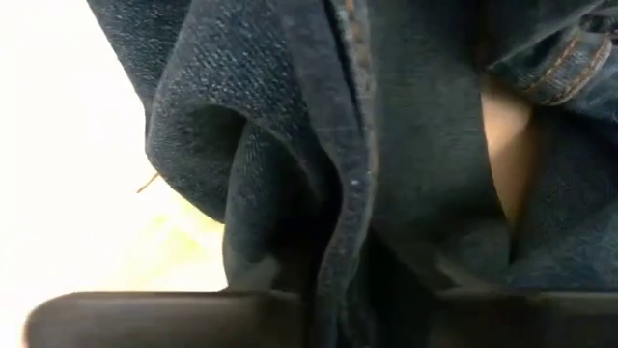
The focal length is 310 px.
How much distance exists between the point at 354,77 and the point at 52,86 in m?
0.085

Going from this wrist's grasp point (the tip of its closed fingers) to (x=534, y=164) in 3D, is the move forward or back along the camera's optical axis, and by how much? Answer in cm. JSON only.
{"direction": "forward", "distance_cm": 2.9}

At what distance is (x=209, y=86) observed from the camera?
0.247 ft

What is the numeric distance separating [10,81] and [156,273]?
0.240 ft

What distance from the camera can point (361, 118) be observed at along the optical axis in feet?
0.225

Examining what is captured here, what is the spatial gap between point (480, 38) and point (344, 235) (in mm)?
95

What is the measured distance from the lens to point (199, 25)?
7.2cm

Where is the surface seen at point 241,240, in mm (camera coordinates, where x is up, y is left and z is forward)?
(-19, 21, 95)

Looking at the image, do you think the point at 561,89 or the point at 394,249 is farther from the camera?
the point at 561,89

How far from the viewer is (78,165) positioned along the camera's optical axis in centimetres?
9.6

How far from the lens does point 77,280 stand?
10.8 centimetres

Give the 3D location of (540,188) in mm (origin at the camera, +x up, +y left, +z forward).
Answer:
(-5, -101, 137)

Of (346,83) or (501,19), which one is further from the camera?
(501,19)

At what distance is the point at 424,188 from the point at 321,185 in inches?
2.24

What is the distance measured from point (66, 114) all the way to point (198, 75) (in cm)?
4.7

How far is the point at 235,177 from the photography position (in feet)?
0.293

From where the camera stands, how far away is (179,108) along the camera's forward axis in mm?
82

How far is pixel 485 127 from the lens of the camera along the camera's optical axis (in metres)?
0.129

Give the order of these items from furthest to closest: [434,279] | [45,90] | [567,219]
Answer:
[567,219]
[45,90]
[434,279]

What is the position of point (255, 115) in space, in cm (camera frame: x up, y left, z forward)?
(1.5, 1.4, 7.6)

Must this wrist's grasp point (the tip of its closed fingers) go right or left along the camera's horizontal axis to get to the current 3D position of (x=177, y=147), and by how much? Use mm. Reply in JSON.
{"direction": "left", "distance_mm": 50}

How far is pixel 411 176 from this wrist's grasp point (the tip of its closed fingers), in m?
0.036

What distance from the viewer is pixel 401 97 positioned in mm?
112

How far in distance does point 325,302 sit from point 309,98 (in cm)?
4.8

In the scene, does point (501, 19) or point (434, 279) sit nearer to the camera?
point (434, 279)

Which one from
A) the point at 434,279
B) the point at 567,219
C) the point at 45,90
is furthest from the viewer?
the point at 567,219

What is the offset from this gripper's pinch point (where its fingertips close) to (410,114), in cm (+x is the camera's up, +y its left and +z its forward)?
(4.2, -2.6, 0.5)
